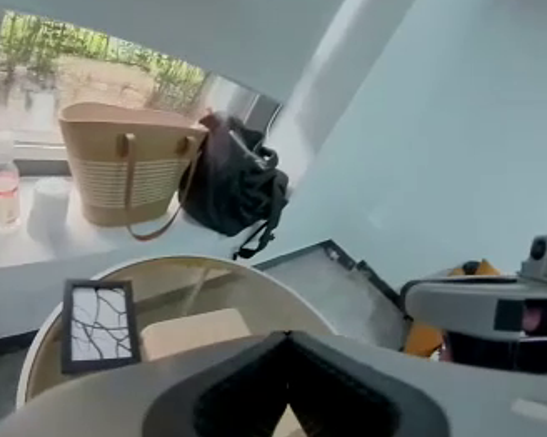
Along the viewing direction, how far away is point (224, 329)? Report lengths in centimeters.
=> Around 40.8 centimeters.
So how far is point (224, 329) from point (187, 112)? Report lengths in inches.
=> Just about 35.4 inches.
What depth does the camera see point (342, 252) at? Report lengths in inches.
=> I'd estimate 79.6 inches.
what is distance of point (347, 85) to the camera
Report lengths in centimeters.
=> It's 78.1 centimeters away.
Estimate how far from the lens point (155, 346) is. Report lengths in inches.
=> 13.3 inches or so.
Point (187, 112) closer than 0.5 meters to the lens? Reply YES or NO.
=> NO.
